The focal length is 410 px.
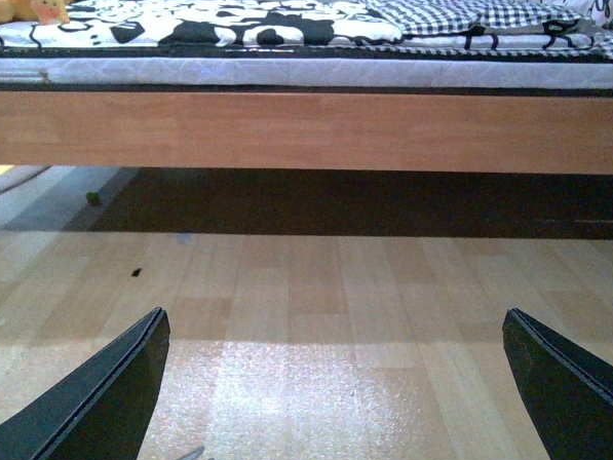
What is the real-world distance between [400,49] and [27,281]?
1.04 metres

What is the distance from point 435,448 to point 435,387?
0.13m

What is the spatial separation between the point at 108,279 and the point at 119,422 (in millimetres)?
1037

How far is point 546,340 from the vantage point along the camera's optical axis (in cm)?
8.7

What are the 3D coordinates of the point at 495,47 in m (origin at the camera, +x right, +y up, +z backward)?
(0.415, 0.401, -0.900)

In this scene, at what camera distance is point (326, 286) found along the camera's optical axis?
100.5cm

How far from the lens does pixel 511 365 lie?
3.89 inches

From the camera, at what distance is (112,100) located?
86.1 cm

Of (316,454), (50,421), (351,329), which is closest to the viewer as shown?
(50,421)

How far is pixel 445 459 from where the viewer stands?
0.62 m

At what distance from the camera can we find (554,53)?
2.948 ft

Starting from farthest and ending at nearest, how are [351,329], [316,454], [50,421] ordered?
[351,329] > [316,454] > [50,421]

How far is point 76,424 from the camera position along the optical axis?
0.215 ft

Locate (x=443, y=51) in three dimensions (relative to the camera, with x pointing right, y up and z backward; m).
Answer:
(0.301, 0.393, -0.903)

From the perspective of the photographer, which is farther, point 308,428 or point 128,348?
point 308,428

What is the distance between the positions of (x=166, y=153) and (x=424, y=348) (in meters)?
0.69

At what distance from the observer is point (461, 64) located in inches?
34.19

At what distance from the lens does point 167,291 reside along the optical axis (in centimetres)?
97.4

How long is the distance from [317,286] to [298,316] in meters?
0.11

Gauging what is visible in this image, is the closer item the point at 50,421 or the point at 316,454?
the point at 50,421

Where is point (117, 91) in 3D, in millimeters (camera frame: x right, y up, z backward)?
(-406, 297, -868)

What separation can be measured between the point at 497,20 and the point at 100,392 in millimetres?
1127

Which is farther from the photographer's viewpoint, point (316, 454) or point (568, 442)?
point (316, 454)
